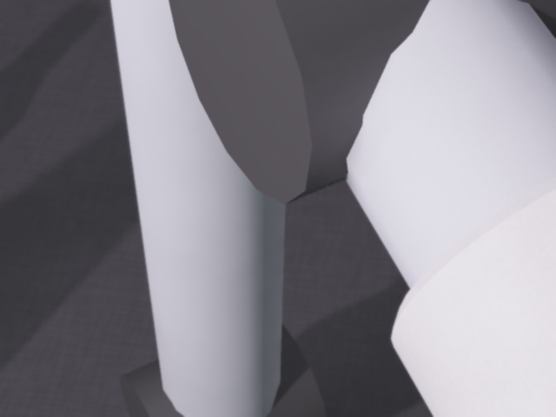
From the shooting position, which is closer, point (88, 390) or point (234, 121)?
point (234, 121)

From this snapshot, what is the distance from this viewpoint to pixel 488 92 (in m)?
0.205

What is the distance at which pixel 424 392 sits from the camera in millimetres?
208

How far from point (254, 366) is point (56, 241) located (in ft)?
1.144

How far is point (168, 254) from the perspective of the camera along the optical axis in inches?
15.25

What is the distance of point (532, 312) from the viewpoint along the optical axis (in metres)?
0.181

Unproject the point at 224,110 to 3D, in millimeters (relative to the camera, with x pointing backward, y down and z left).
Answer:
(-255, -23, 13)

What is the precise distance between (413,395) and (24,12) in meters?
0.523

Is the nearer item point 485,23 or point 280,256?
point 485,23

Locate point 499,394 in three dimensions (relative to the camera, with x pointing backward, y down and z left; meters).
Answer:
(-0.185, 0.032, -0.038)

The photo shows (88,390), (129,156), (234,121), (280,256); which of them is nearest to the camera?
(234,121)

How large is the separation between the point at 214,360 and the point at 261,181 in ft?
0.647

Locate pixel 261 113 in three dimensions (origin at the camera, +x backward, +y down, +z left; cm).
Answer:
(-23.3, -2.1, 0.4)

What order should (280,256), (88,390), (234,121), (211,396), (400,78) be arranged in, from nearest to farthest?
(400,78) < (234,121) < (280,256) < (211,396) < (88,390)

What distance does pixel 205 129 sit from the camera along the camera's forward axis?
1.082ft

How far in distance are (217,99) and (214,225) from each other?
0.114 m

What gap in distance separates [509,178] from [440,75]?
0.084ft

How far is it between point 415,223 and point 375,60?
33 mm

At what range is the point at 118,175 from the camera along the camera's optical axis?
807 millimetres

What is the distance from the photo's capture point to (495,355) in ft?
0.607

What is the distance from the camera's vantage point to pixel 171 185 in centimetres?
35.4

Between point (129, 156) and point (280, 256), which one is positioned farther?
point (129, 156)

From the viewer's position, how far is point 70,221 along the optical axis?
2.539 feet
